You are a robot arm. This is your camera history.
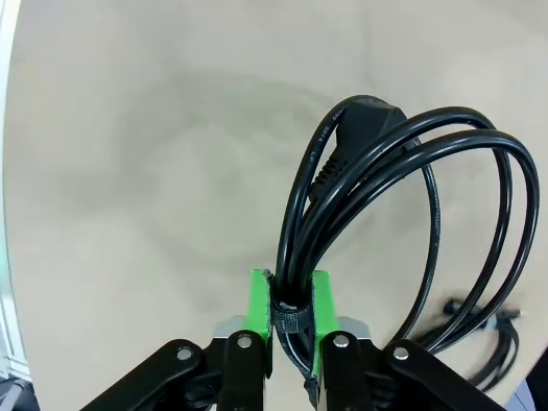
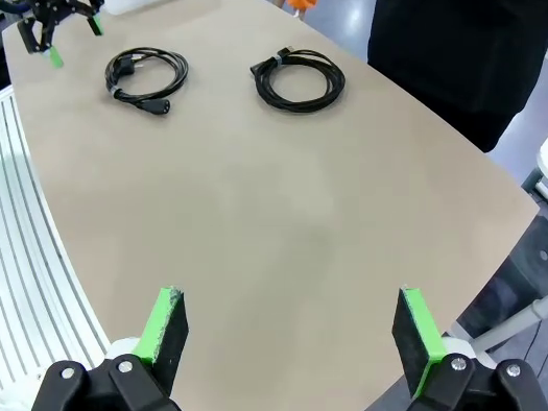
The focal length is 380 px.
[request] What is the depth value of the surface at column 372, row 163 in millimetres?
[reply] 527 mm
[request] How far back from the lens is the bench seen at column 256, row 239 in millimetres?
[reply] 457 mm
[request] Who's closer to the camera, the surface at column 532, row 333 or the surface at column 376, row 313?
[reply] the surface at column 376, row 313
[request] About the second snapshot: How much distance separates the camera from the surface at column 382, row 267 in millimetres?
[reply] 439 mm
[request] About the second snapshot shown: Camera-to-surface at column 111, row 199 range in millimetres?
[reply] 483 mm
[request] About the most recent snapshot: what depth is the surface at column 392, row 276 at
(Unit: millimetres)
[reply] 431 mm
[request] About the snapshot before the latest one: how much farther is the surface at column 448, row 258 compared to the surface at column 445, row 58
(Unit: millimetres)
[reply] 59 mm
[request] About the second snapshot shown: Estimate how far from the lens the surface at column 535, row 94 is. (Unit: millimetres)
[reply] 2122 mm
